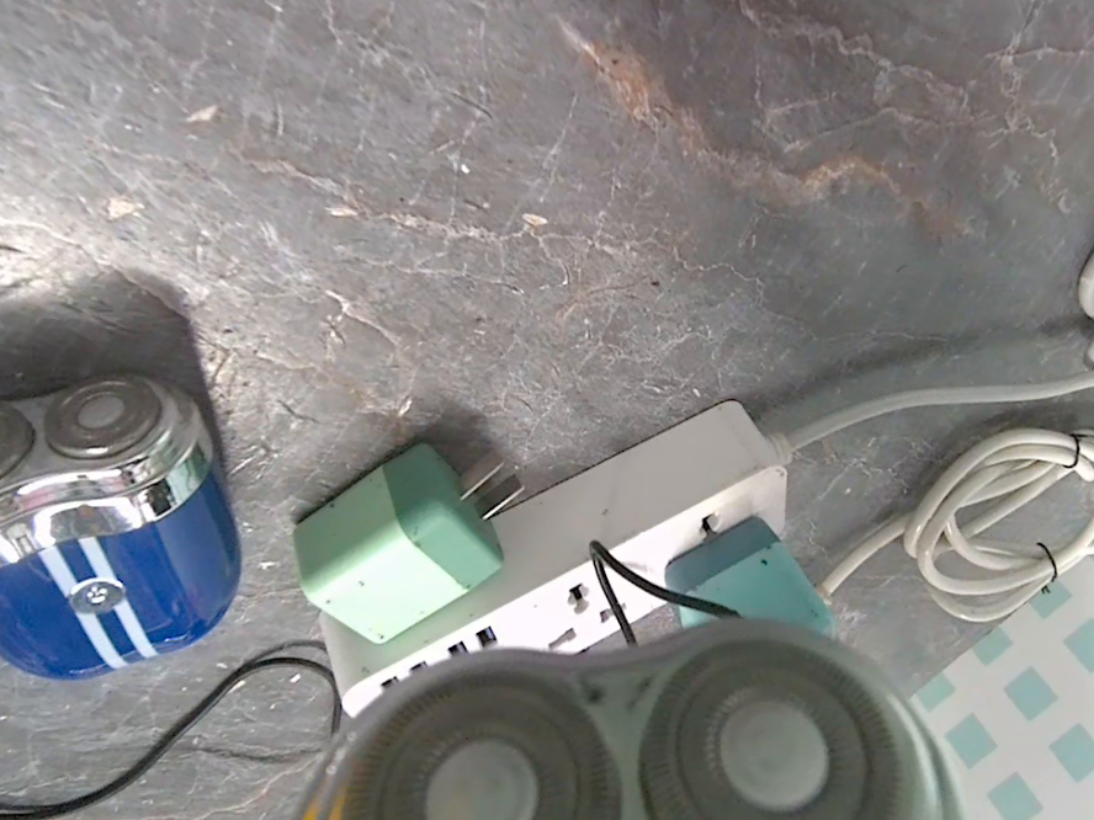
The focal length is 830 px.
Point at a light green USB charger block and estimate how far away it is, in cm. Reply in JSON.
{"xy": [393, 547], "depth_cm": 22.1}
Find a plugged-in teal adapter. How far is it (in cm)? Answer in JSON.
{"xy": [738, 571], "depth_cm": 27.5}
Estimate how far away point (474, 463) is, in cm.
25.3
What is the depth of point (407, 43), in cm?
16.7
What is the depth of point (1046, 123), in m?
0.277
